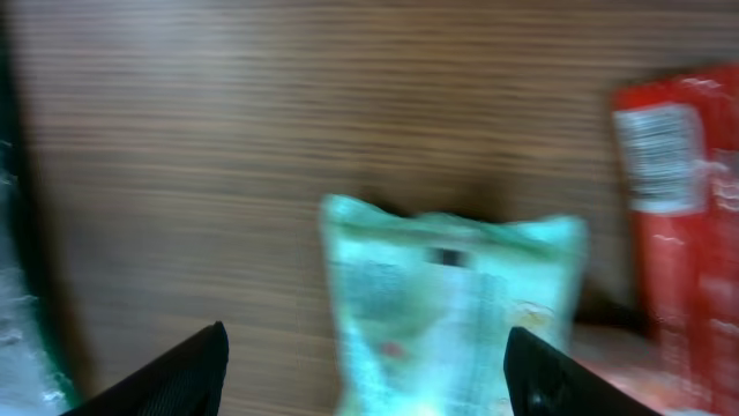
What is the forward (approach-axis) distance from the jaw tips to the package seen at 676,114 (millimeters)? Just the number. 42
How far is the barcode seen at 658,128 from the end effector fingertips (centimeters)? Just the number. 11.0
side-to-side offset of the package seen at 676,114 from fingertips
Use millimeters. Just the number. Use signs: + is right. 93
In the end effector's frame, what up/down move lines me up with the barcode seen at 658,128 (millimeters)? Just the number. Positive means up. 46
